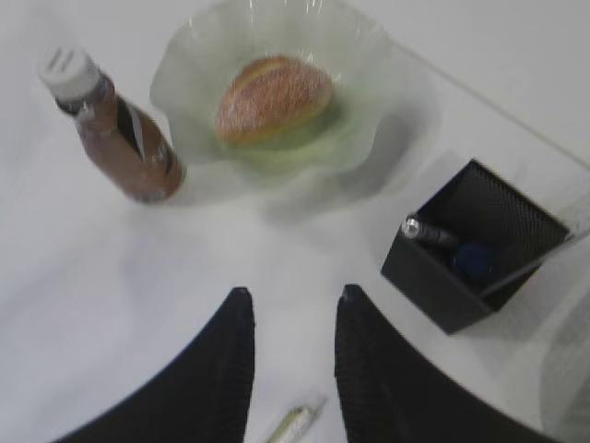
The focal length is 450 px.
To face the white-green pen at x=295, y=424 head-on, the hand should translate 0.4 centimeters to the right and 20.2 centimeters down.
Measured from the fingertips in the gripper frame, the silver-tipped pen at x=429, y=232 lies 8.6 centimeters to the right, 5.7 centimeters down and 14.3 centimeters forward.
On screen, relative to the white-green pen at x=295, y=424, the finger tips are higher.
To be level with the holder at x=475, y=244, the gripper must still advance 20.3 centimeters.
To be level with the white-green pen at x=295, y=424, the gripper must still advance 12.9 centimeters.
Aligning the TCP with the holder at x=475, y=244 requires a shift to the right.
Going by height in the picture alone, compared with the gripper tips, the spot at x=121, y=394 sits lower.
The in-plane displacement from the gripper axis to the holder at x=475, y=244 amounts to 14.5 centimeters to the right and 10.0 centimeters down.
